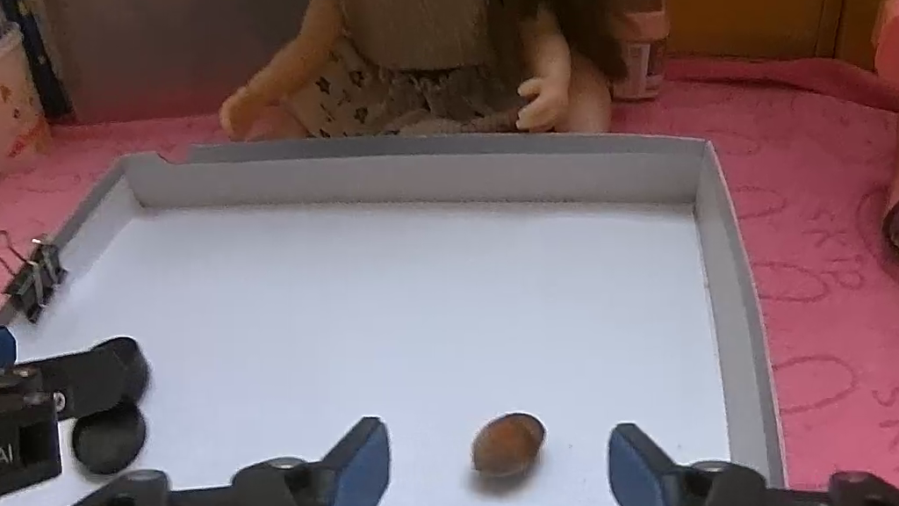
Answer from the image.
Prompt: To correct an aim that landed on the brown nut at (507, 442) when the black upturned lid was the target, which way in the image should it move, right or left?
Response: left

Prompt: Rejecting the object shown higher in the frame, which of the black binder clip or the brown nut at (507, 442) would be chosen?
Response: the brown nut

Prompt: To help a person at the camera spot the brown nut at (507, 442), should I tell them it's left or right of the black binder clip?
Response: right

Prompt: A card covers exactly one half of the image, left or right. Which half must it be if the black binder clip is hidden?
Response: left

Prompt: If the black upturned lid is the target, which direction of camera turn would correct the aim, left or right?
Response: left

